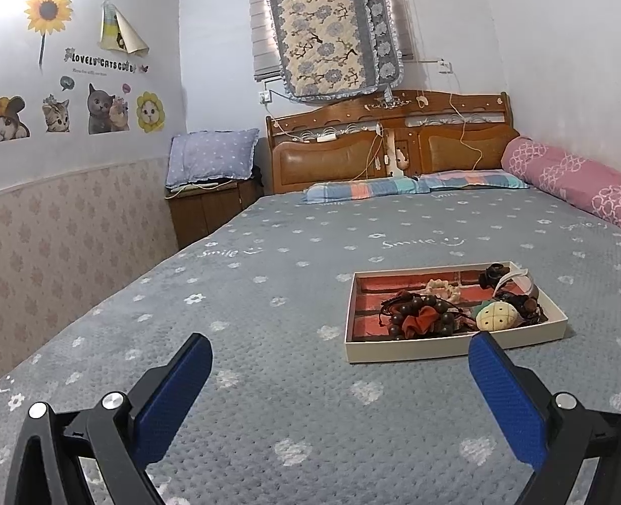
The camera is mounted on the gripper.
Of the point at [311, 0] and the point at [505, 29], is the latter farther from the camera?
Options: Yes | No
No
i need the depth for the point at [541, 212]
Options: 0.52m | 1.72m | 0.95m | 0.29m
0.95m
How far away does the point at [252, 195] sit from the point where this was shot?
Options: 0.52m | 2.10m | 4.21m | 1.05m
2.10m
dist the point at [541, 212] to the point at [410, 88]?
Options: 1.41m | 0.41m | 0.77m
1.41m
